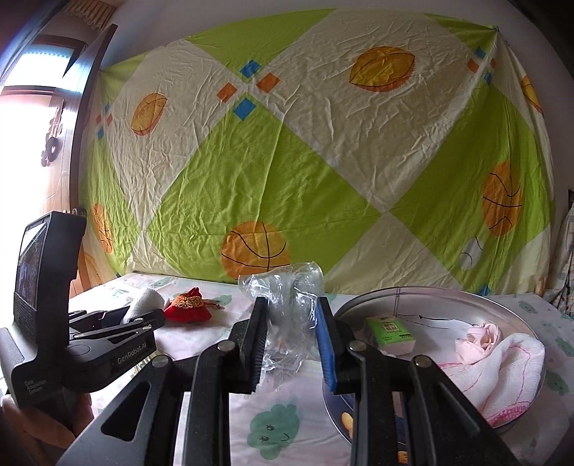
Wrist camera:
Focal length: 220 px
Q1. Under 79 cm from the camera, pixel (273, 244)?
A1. Yes.

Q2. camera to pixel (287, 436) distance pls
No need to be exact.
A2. 14 cm.

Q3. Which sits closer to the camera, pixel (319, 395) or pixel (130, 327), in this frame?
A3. Pixel (130, 327).

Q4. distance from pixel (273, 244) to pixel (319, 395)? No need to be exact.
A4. 29 cm.

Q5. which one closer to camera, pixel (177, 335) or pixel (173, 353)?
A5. Pixel (173, 353).

